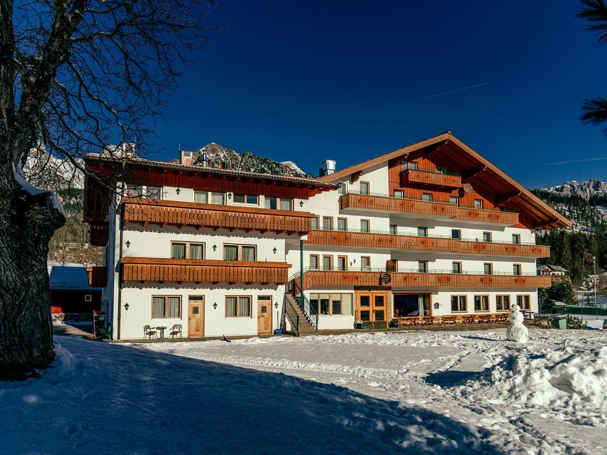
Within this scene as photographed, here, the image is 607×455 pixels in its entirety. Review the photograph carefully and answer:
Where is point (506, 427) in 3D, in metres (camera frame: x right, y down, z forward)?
(3.76, 3.69, 8.84)

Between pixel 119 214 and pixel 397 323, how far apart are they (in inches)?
819

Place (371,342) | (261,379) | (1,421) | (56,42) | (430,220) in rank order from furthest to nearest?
(430,220)
(371,342)
(261,379)
(56,42)
(1,421)

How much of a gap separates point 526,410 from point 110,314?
23225mm

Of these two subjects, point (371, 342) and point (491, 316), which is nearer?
point (371, 342)

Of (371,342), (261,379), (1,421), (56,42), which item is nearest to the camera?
(1,421)

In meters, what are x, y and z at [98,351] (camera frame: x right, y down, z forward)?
(-4.80, 2.90, 11.46)

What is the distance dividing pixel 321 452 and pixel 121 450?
2526 mm

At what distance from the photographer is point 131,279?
25.6 m

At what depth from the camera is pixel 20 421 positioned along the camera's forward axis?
627 centimetres

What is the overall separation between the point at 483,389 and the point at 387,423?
4957mm

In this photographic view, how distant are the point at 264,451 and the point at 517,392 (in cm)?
733

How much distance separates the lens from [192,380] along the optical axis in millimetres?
9678

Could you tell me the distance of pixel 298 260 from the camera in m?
33.3

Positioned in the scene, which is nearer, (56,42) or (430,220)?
(56,42)

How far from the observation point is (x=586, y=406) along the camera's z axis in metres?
10.2

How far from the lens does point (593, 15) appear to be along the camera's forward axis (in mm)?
5416

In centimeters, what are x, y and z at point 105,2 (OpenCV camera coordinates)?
(-362, -411, 895)

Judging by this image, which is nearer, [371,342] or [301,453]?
[301,453]

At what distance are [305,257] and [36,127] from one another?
2528 centimetres

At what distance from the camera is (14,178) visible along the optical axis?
308 inches

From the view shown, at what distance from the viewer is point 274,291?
29963 mm

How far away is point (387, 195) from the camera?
1455 inches
